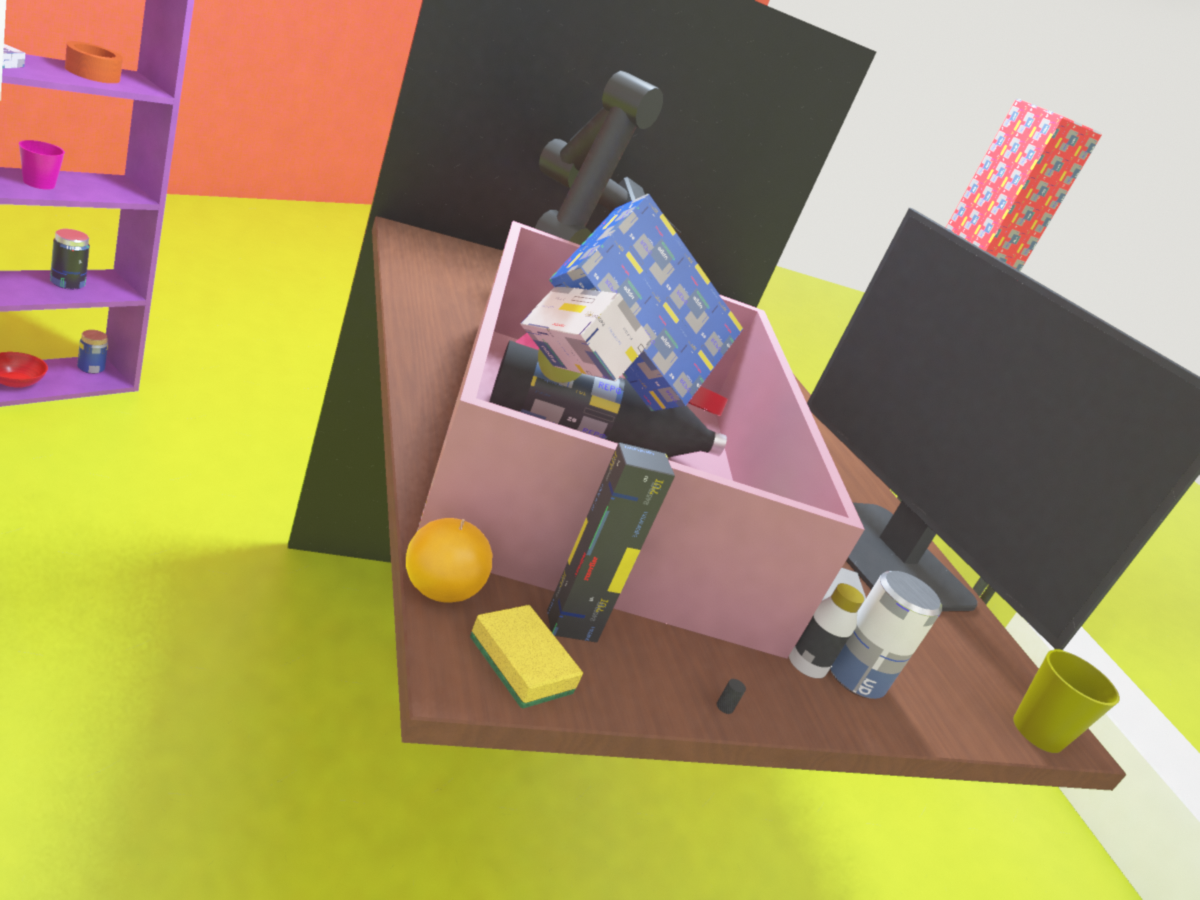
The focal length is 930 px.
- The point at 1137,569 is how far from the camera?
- 3.707 m
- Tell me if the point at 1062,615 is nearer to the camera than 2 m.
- yes
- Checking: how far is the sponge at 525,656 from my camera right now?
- 0.785 m
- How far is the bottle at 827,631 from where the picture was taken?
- 0.926 m
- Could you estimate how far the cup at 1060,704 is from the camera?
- 0.957 m
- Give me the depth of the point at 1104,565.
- 0.981 m
